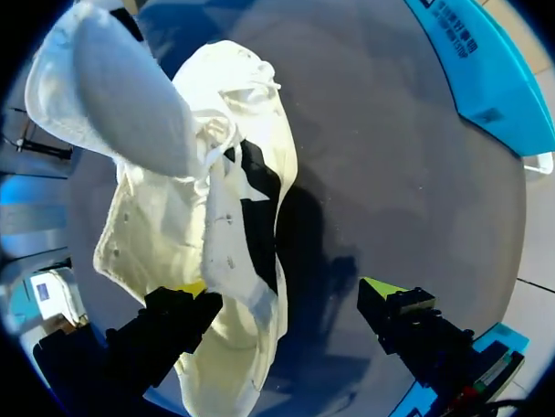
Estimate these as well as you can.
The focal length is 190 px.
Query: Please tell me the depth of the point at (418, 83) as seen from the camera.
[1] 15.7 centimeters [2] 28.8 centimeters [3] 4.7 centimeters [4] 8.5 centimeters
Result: 1
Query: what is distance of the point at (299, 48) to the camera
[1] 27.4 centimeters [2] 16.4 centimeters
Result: 2
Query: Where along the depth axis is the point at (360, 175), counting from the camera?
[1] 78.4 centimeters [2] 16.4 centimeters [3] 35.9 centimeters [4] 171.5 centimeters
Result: 2
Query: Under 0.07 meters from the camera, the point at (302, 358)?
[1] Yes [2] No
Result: 2
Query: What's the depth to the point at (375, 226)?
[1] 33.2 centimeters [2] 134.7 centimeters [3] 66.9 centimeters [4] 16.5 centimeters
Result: 4
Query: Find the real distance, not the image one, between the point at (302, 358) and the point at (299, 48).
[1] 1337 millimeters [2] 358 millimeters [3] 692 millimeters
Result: 2
